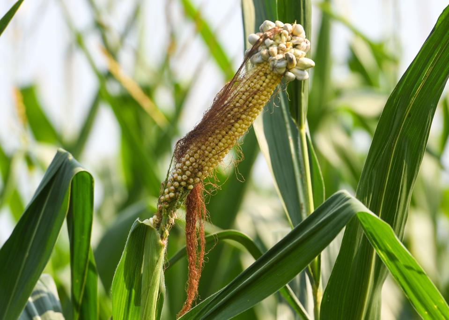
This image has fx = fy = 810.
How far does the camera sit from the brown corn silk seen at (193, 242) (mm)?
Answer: 638 millimetres
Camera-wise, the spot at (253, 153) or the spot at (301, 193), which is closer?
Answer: The spot at (301, 193)
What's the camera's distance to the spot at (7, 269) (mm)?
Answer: 650 millimetres
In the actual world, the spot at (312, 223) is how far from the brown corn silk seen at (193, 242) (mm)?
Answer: 119 millimetres
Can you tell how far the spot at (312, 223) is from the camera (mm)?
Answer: 560 millimetres
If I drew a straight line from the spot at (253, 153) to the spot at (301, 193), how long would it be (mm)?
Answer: 261 millimetres
